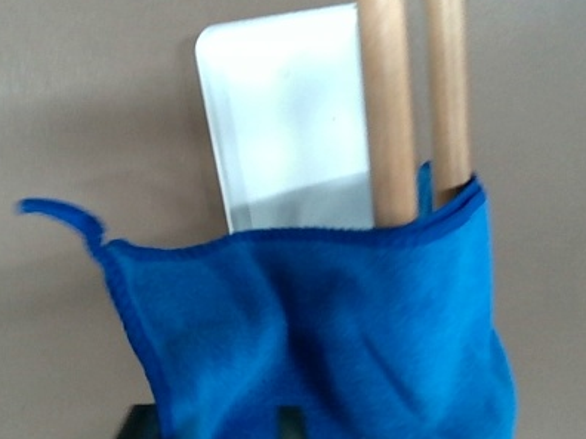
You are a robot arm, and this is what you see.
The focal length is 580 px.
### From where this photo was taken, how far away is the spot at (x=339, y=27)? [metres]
About 0.319 metres from the camera.

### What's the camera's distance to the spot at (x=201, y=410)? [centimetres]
Its depth is about 15.1 centimetres.

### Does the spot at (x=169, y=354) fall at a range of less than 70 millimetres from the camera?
no

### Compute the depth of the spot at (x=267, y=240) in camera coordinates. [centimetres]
The depth is 19.1 centimetres.

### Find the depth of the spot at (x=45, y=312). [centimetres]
29.8 centimetres, roughly.

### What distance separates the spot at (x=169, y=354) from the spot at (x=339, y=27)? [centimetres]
Somewhere around 22.5 centimetres.

